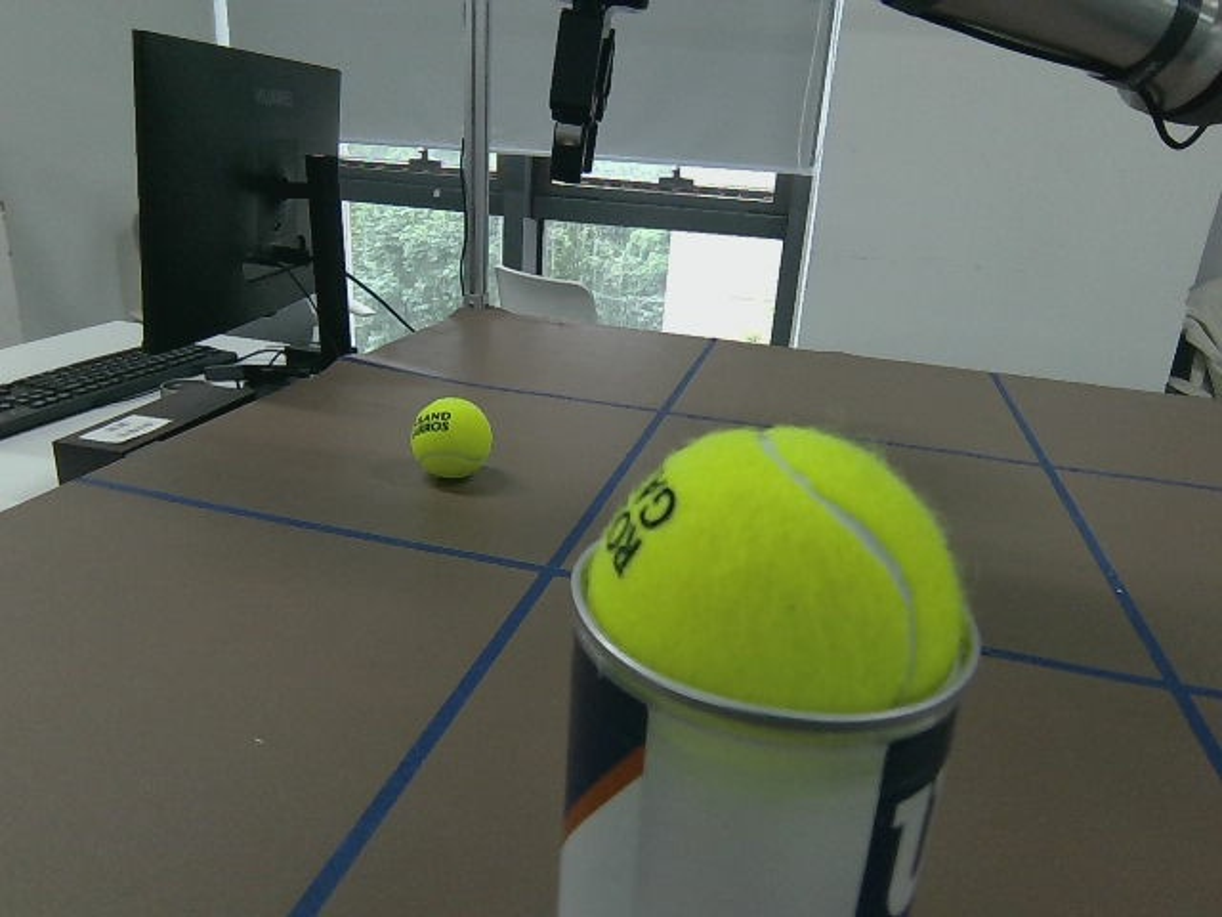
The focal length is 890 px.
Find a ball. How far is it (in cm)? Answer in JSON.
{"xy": [774, 572], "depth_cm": 14.0}
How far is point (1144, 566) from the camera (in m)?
0.697
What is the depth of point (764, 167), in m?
2.389
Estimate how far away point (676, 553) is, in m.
0.147
